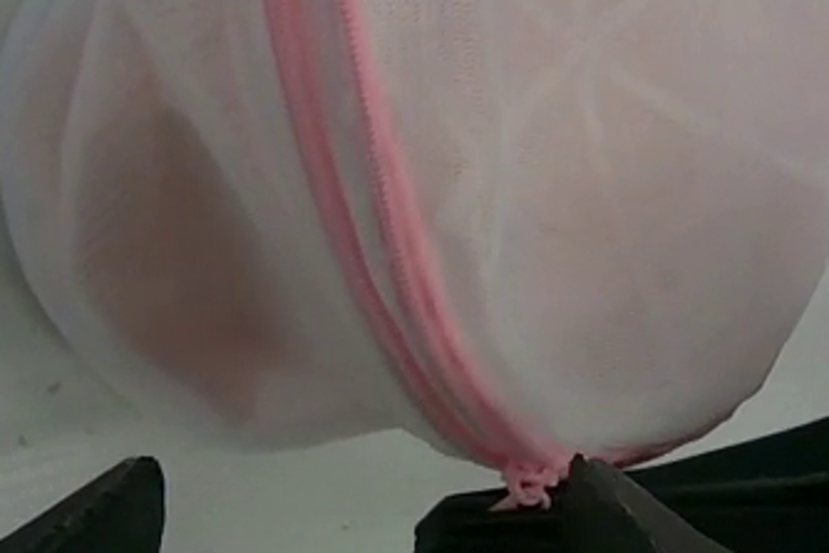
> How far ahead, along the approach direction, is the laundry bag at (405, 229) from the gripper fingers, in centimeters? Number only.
1.7
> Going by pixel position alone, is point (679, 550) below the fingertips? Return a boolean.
true
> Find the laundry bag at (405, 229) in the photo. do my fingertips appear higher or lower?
lower
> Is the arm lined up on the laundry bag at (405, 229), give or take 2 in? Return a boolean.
true
